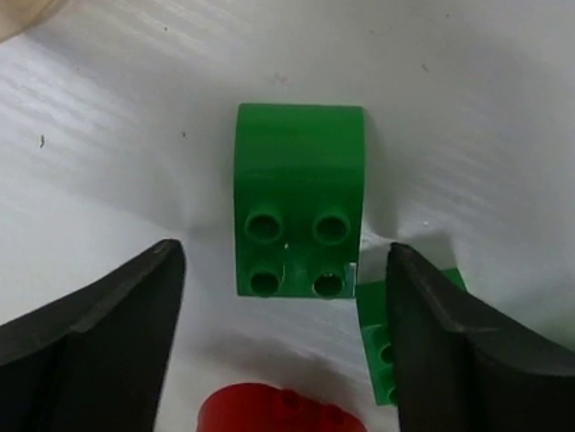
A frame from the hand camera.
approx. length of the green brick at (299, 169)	1.9in
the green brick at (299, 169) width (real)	1.2in
